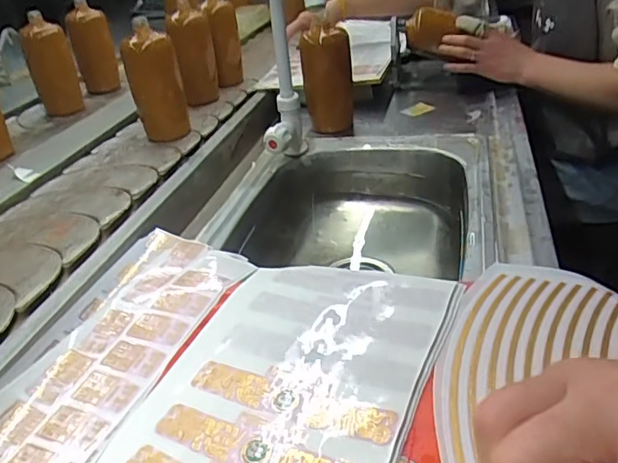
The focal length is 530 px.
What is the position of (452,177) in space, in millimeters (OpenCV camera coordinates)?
(220, -82, 818)

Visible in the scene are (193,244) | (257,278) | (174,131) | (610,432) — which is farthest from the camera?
(174,131)

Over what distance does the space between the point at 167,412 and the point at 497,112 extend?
0.80 m

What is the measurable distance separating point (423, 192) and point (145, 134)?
0.49 metres

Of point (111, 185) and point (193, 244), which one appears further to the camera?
point (111, 185)

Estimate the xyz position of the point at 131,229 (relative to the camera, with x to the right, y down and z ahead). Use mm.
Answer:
(-220, -2, 656)

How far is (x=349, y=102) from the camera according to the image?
40.61 inches

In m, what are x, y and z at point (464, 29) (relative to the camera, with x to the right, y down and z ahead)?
(0.300, -0.390, 1.038)

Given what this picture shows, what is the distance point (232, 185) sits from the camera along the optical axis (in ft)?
2.93

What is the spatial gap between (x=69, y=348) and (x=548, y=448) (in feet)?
1.50

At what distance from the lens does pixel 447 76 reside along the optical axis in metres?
1.08

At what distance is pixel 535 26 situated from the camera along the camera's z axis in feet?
3.56

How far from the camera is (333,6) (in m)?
1.18

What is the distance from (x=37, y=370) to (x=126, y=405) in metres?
0.10

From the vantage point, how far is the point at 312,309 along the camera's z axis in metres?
0.50

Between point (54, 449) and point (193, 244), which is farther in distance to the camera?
point (193, 244)

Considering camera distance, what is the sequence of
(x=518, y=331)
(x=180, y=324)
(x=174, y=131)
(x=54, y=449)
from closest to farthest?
(x=54, y=449), (x=518, y=331), (x=180, y=324), (x=174, y=131)

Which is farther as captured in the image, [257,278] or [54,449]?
[257,278]

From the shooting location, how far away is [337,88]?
0.98 meters

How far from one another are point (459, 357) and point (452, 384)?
0.03 m

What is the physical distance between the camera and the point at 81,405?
1.462ft

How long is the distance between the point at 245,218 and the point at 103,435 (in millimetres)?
490

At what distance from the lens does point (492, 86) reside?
104.7 cm
